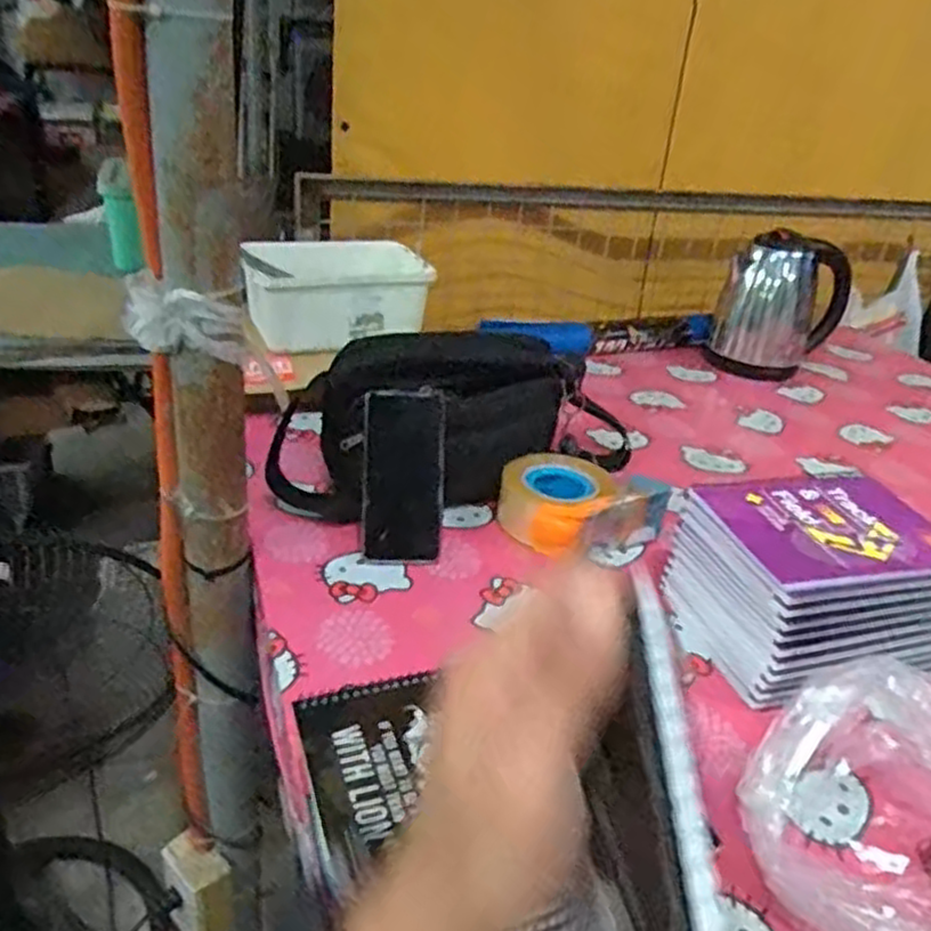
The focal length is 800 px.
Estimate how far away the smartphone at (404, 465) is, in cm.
77.0
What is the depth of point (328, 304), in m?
1.00
